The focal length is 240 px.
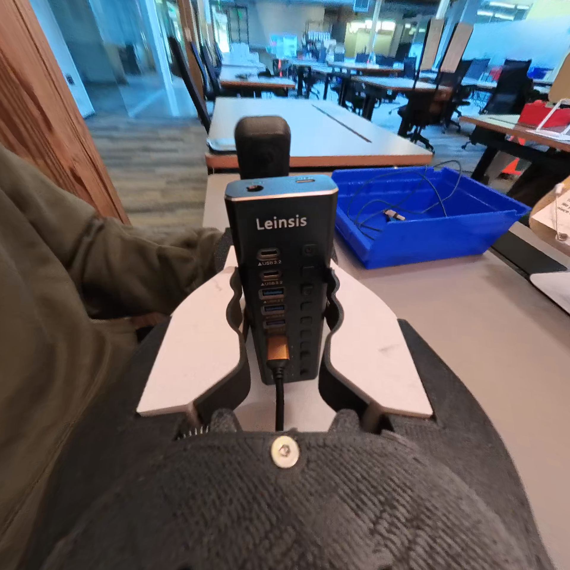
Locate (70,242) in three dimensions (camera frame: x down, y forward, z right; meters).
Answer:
(-0.055, 0.305, -0.274)

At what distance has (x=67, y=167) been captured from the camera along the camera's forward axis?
0.609 m

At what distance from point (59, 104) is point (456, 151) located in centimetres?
462.2

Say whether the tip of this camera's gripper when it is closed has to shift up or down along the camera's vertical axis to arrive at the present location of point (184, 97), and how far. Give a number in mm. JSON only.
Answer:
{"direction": "up", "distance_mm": 3580}

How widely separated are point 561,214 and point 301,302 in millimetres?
454

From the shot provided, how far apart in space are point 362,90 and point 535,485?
14.129 feet

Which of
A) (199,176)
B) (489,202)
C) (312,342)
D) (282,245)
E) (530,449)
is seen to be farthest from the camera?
(199,176)

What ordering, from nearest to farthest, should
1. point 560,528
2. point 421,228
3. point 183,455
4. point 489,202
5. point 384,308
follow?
1. point 183,455
2. point 384,308
3. point 560,528
4. point 421,228
5. point 489,202

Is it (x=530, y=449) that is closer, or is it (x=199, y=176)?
(x=530, y=449)

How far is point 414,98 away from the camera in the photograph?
2756mm

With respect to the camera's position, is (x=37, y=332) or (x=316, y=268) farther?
(x=37, y=332)

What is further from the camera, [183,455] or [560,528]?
[560,528]

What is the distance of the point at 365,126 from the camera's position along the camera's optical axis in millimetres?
1092

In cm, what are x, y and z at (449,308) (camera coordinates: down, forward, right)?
(3.7, 37.4, 25.7)

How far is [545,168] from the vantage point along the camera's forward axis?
159.4 cm

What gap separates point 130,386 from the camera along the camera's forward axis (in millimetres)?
67

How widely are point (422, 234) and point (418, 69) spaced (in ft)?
9.301

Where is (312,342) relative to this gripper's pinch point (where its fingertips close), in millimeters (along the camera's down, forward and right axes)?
(47, 20, 19)

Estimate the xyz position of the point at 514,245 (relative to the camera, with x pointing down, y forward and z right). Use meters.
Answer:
(-0.086, 0.514, 0.492)

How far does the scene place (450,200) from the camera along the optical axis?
1.789 feet

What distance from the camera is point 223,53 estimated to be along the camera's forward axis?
489.9 cm

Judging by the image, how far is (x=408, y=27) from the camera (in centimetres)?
483.9

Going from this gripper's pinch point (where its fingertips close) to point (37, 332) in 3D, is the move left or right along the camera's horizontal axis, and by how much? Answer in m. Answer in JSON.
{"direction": "left", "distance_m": 0.229}

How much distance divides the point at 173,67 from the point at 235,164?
560.9 centimetres

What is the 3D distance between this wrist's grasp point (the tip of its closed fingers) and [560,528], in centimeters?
31.7

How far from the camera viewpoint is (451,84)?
285.6 cm

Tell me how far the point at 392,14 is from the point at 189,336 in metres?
7.618
